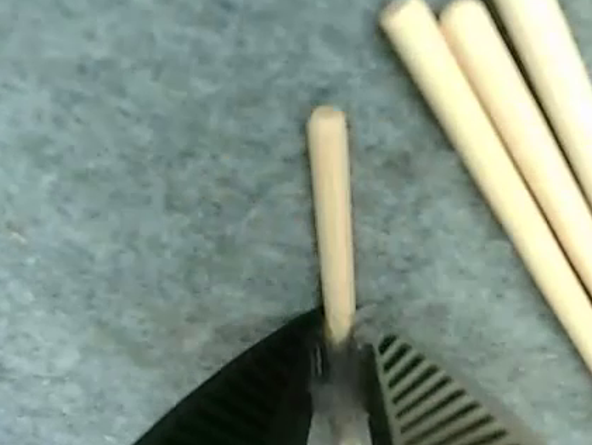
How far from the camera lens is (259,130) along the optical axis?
0.276 feet

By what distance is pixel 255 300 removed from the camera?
0.11 m

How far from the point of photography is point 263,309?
0.11 metres

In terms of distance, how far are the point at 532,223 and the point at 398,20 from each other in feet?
0.11

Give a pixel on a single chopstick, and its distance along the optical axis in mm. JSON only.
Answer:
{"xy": [331, 209], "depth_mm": 88}

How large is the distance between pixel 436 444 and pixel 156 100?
0.06m

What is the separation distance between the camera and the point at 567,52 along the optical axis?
0.07 metres

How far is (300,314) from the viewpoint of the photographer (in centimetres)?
10.7

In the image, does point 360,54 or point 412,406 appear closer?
point 360,54

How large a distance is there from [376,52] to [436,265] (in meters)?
0.04

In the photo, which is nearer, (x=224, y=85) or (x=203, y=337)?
(x=224, y=85)

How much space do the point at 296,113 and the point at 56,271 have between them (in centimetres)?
5.8

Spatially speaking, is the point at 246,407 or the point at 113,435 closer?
the point at 246,407

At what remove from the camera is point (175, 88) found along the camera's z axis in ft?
0.27

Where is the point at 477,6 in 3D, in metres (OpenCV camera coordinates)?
(0.019, -0.023, 0.066)

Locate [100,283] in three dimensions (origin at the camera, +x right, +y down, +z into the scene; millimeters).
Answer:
(-34, 11, 115)

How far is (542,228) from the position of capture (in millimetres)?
83

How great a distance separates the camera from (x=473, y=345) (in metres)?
0.10
